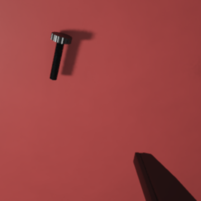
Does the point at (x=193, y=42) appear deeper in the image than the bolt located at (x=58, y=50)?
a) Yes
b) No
a

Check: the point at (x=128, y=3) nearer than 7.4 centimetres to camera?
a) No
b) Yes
a

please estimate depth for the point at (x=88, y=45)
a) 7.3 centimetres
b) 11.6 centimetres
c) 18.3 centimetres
c

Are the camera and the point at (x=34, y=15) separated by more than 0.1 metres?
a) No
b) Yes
b

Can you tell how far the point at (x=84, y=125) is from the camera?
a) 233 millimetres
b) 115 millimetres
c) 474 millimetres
a

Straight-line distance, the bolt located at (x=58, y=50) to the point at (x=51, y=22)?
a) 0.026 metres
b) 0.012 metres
a

